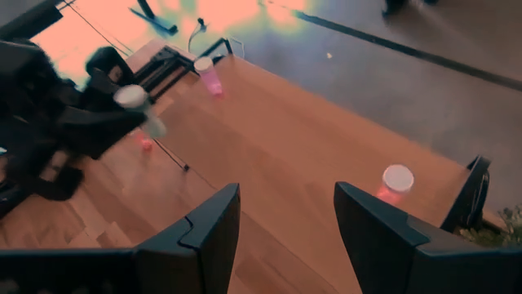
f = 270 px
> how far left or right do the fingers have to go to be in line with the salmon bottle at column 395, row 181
Approximately 4.3 in to the right.
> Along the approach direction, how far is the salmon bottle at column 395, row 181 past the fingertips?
Roughly 4.9 in.
